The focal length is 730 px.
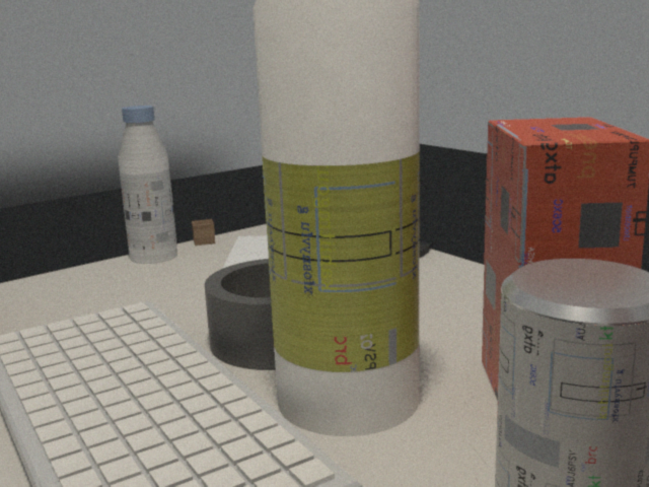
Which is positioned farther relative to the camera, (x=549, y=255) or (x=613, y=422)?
(x=549, y=255)

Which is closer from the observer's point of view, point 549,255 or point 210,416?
point 549,255

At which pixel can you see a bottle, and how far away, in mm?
(146, 189), 708 mm

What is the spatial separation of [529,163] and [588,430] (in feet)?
0.463

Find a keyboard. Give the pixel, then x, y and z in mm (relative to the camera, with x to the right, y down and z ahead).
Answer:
(141,409), at (-106, 96, 422)

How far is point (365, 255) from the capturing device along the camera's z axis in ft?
1.251

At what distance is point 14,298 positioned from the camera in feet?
2.126

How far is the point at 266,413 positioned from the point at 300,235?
0.338 feet

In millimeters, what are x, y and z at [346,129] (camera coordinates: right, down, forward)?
(11, -57, 361)

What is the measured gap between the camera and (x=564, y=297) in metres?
0.272

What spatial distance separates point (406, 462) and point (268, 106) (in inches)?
7.91

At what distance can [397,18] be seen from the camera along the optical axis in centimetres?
35.7

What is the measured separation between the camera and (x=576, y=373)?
266 mm

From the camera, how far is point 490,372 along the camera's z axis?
0.462 m

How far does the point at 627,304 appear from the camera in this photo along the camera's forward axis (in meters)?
0.263

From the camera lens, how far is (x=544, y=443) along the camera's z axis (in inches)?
11.04

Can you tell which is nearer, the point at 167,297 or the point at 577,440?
the point at 577,440

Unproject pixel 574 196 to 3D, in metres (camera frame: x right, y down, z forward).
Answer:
(0.126, -0.024, 0.364)

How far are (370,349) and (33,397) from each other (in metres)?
0.206

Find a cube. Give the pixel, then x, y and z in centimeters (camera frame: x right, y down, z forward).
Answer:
(203, 232), at (-13.0, -1.1, 78.2)
